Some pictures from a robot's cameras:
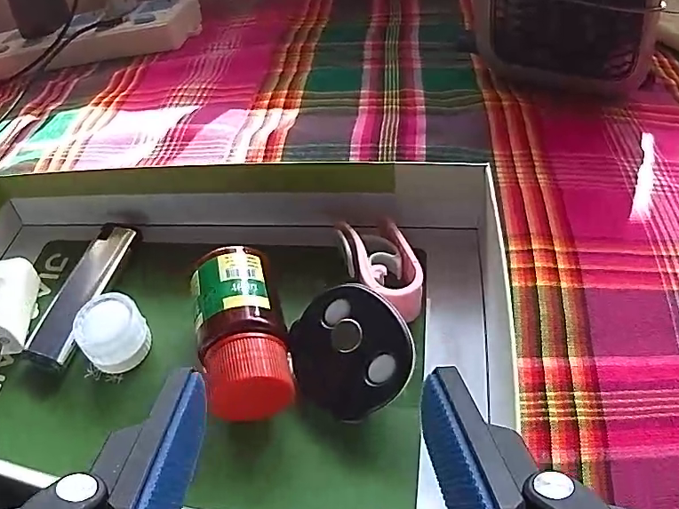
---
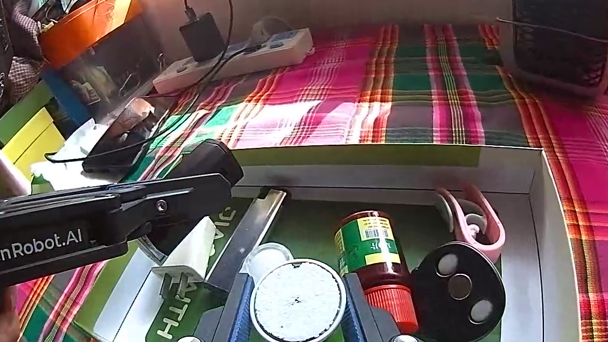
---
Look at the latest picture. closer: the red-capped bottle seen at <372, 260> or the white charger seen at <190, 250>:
the red-capped bottle
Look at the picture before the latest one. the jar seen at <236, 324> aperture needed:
2.8 centimetres
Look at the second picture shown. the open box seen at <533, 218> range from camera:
14.2 centimetres
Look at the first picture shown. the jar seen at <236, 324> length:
6.2 centimetres
